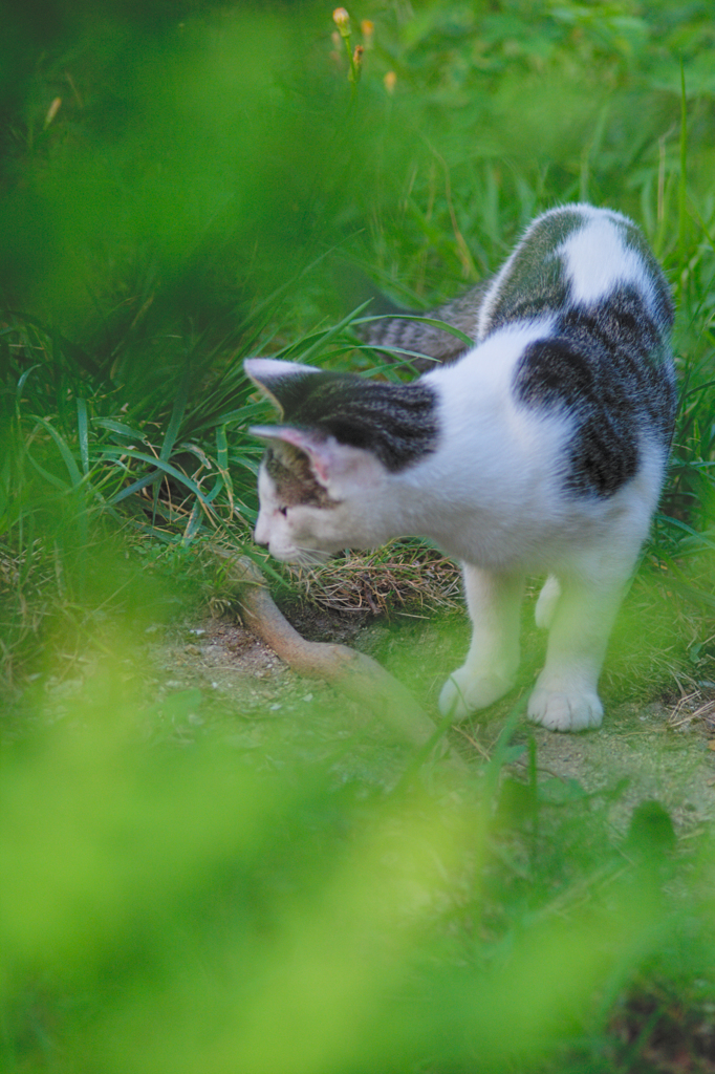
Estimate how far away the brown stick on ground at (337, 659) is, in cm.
298.4
